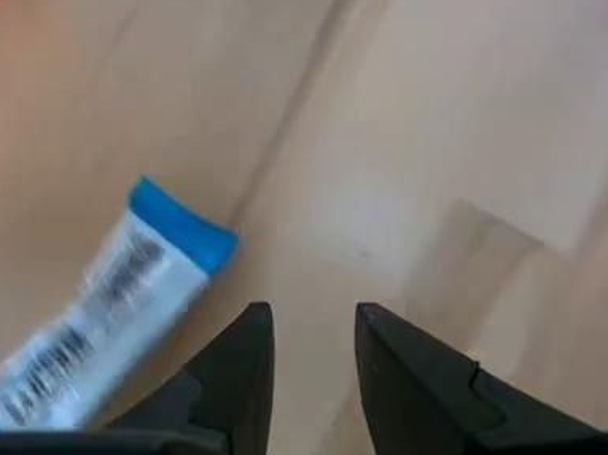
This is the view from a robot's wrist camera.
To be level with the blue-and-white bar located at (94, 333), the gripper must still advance 0.029 m.
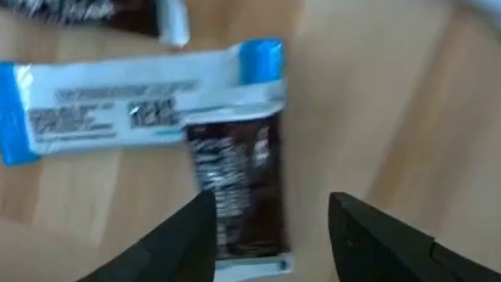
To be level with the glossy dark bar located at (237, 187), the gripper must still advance 0.024 m.
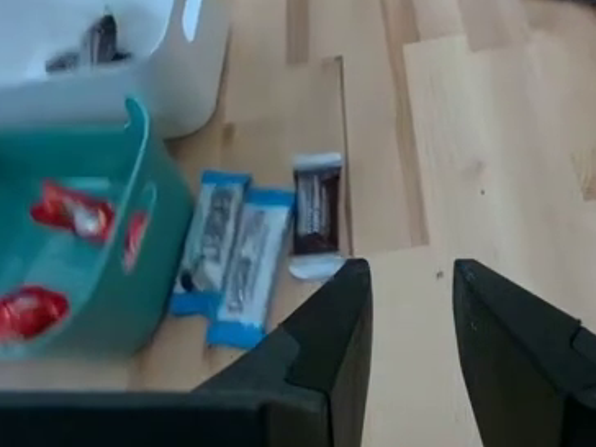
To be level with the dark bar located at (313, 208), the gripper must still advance 0.193 m.
